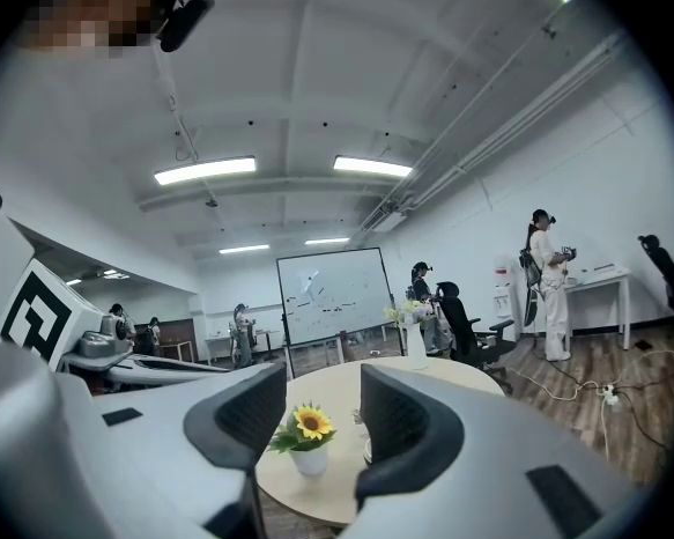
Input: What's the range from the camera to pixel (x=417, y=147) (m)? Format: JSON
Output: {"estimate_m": 2.73}
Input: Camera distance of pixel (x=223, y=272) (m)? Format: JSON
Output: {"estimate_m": 4.22}
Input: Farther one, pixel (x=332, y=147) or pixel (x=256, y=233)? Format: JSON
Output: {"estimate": "pixel (x=256, y=233)"}
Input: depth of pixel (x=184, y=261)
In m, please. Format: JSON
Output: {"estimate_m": 3.40}
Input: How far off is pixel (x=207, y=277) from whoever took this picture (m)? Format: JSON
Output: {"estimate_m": 4.07}
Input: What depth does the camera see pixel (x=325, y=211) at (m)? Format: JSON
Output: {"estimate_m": 4.07}
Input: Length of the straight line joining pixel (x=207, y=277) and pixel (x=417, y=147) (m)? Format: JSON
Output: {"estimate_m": 5.75}
